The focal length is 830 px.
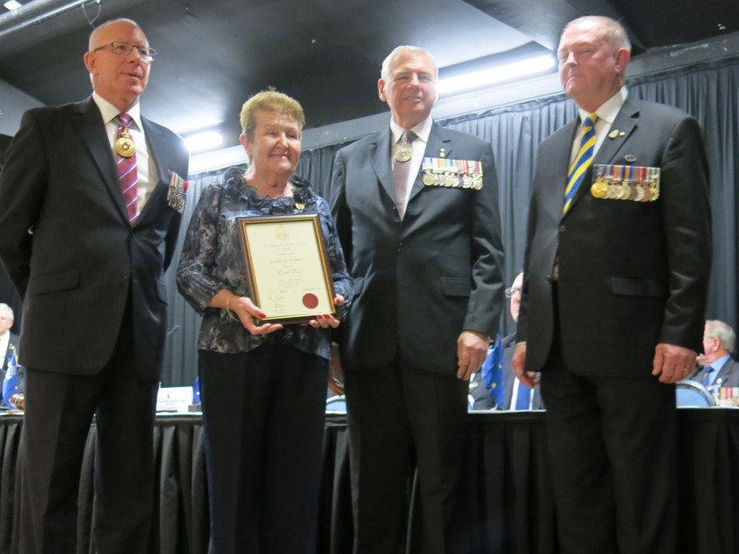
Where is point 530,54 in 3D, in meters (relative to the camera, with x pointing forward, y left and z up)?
(6.43, -1.24, 1.71)

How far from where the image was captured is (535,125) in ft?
21.4

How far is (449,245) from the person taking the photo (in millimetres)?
2286

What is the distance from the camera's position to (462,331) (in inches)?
87.1

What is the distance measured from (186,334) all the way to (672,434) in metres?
7.21

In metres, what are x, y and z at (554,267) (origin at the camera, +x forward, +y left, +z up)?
(2.12, -0.47, 0.02)

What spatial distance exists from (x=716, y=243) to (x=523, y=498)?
3.85m

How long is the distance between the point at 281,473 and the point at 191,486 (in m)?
0.86

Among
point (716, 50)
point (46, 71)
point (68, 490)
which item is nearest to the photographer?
point (68, 490)

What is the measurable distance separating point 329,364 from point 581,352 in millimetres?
673

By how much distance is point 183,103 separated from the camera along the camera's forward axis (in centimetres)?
768

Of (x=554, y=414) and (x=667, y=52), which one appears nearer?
(x=554, y=414)

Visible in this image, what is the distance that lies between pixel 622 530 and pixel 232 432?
97 centimetres

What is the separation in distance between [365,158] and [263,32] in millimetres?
4185

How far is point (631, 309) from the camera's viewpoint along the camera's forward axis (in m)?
1.99

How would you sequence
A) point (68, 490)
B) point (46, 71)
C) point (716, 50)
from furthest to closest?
point (46, 71) > point (716, 50) > point (68, 490)

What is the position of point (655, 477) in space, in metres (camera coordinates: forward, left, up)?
(1.93, -0.66, -0.46)

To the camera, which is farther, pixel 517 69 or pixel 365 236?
pixel 517 69

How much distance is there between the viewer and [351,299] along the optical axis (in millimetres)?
2253

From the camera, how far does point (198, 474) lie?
9.31 feet

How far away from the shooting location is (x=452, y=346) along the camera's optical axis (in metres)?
2.21

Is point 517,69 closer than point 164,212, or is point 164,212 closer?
point 164,212

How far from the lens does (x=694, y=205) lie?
1974mm
